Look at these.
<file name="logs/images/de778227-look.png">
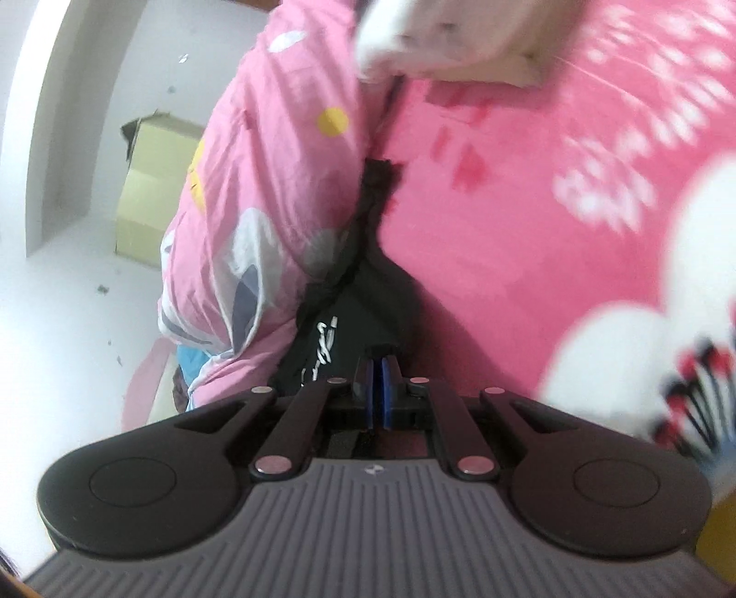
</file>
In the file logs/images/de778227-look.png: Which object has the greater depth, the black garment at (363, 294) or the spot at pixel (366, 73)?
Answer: black garment at (363, 294)
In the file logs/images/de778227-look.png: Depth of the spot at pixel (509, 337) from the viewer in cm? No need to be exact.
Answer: 20
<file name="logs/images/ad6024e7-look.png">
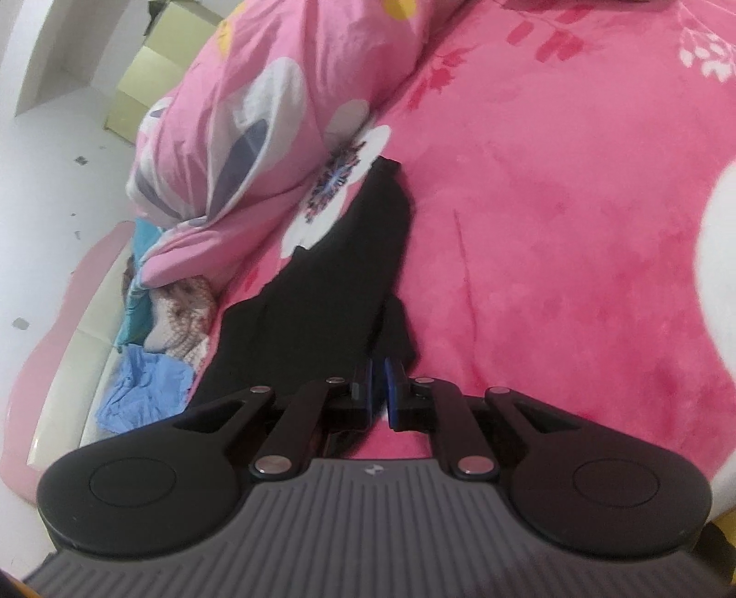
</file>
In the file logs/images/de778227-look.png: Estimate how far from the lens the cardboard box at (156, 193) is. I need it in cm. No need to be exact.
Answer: 196
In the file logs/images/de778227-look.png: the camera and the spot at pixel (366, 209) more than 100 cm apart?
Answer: no
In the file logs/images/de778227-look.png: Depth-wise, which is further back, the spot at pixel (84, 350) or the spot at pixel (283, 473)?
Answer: spot at pixel (84, 350)
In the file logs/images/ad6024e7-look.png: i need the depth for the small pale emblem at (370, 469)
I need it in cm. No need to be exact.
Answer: 6
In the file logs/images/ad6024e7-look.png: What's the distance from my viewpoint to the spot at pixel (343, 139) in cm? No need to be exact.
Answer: 49
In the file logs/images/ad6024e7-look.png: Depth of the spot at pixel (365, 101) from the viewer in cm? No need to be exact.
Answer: 45
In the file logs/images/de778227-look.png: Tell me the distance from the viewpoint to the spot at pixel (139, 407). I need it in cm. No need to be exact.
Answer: 136
